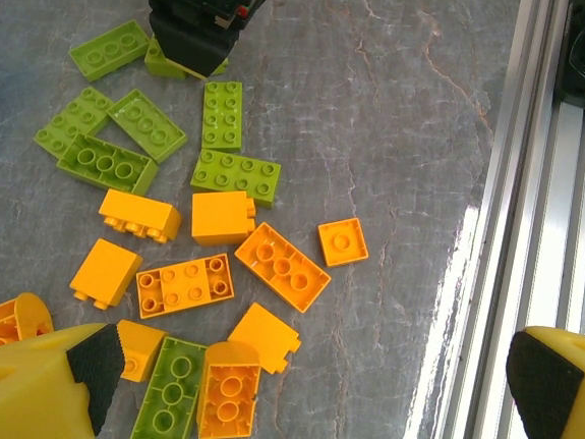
> Which side of the orange lego at column 104, row 276, left or right, should a spoon go if it must sit between the orange lego at column 104, row 276 and the orange block at column 200, row 281 in the picture? Format: JSON
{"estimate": "right"}
> To make the orange lego at column 104, row 276 bump the orange block at column 200, row 281 by a sideways shove, should the shove go leftward or rightward, as the camera sees it? Format: JSON
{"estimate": "rightward"}
